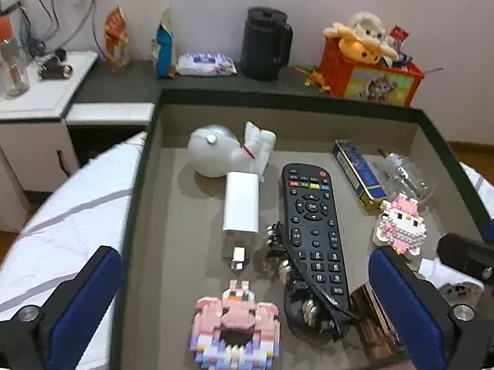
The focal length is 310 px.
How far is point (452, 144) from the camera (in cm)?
151.7
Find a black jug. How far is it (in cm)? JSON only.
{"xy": [264, 44], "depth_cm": 90.7}
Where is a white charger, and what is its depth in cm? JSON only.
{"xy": [242, 207], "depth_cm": 20.0}
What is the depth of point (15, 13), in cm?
77.2
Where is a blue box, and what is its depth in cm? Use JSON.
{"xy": [358, 173], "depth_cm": 27.0}
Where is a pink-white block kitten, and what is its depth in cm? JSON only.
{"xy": [401, 226], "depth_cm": 21.5}
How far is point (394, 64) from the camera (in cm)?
95.2
